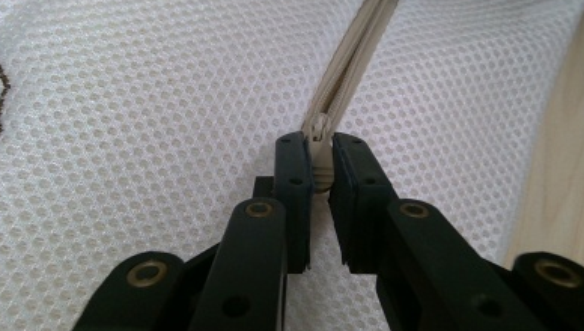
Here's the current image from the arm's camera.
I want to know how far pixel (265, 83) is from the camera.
Approx. 12.2 cm.
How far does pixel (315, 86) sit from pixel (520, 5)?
Approx. 10.5 cm.
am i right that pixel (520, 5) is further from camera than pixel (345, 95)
Yes.
